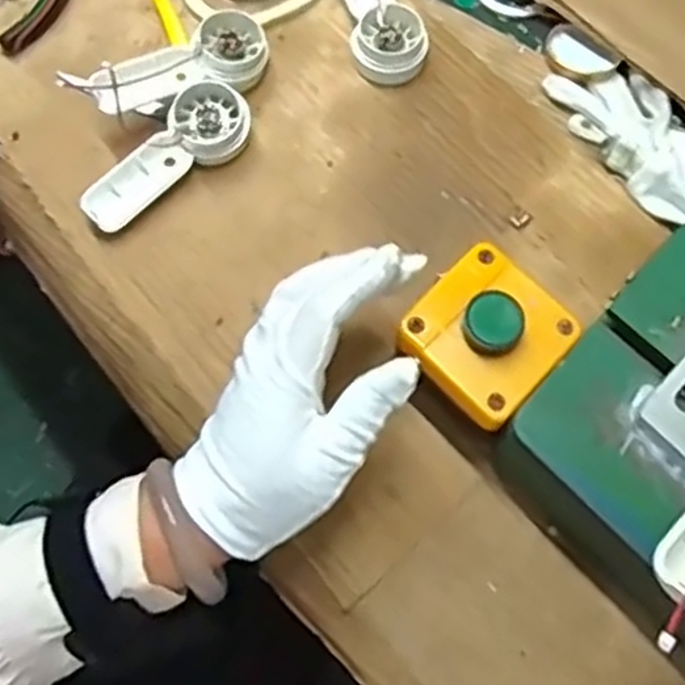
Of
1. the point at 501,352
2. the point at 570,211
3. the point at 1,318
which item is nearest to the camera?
the point at 501,352

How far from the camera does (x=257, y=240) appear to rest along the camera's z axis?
481mm

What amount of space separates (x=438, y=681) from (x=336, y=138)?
292 millimetres

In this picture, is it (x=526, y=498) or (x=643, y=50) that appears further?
(x=643, y=50)

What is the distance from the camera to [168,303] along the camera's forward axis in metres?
0.473

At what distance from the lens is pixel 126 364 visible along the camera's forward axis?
0.478 m

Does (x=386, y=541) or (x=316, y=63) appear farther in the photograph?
(x=316, y=63)

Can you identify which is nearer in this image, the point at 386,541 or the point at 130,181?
the point at 386,541

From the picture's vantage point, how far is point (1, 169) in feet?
1.635

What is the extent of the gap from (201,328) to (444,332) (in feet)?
0.459

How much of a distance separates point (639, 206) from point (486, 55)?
0.140 metres

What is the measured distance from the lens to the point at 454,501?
0.438m

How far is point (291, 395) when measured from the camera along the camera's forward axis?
381mm

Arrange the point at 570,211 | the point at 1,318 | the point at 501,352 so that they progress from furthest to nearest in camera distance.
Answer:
the point at 1,318 → the point at 570,211 → the point at 501,352

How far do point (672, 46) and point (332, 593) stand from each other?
38.5 centimetres

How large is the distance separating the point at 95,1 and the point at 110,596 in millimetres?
374

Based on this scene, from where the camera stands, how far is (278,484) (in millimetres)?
380

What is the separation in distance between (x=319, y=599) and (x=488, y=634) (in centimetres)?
8.2

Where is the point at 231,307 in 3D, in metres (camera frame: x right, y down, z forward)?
(-0.062, -0.022, 0.469)

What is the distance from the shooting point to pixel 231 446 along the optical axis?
0.396 meters

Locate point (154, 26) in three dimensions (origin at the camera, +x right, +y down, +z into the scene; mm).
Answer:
(-128, -214, 531)

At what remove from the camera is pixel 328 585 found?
0.431 metres

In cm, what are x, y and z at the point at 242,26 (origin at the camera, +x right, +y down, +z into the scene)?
(-6.4, -20.0, 49.4)
